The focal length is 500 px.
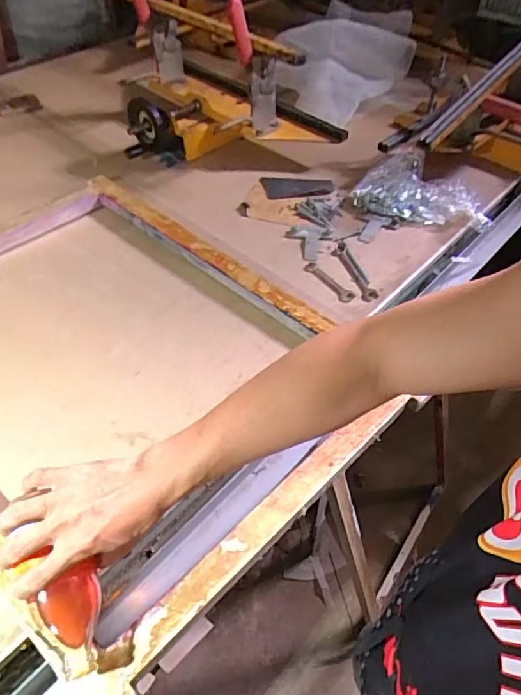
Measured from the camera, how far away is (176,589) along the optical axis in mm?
495

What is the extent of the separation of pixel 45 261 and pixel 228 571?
604 mm

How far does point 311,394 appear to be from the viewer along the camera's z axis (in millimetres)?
424

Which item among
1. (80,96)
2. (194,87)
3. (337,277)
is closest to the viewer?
(337,277)

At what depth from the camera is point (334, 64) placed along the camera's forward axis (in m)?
1.177

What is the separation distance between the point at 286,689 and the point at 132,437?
92.1 centimetres

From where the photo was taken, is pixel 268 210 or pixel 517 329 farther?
pixel 268 210

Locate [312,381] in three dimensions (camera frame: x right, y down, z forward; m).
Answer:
(0.045, 0.030, 0.421)

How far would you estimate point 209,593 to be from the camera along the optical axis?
492mm

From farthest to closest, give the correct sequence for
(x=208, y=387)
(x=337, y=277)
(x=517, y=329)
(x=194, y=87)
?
(x=194, y=87), (x=337, y=277), (x=208, y=387), (x=517, y=329)

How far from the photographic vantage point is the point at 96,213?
96.0cm

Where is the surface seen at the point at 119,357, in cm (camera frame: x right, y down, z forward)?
(-20.4, 1.7, 75.1)

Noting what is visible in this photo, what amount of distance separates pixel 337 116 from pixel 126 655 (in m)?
1.192

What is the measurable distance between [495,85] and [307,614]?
1292 millimetres

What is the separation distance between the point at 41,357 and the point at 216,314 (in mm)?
261

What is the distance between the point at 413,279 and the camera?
2.819ft

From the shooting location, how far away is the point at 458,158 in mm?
1034

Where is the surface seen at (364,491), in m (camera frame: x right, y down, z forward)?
(0.318, 0.444, 1.478)

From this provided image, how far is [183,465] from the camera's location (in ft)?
1.455

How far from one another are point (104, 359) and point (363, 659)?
52.8cm

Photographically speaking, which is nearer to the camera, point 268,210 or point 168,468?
point 168,468

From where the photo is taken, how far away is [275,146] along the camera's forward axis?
1.070 meters

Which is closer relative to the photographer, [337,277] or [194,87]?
[337,277]
